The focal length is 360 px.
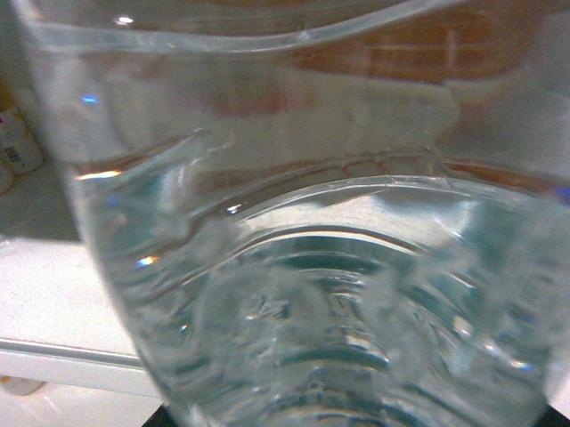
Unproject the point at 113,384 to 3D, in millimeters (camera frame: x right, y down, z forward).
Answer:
(-152, 141, 304)

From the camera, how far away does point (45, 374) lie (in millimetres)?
316

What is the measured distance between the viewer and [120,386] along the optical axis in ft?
0.992

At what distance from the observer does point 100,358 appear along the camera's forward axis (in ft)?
1.030

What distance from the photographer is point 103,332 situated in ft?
1.092

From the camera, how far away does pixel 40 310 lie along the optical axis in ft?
1.171

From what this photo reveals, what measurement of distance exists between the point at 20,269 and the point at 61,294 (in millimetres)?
79

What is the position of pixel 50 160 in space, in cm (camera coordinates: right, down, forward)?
(-42.3, -10.6, 62.5)

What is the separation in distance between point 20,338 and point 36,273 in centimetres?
9.0

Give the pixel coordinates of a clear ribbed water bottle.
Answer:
(303,268)

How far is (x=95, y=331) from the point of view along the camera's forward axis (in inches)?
13.16

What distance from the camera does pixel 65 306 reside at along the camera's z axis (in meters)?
0.360

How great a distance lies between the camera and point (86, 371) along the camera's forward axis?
30.9 cm

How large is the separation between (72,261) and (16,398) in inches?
15.43
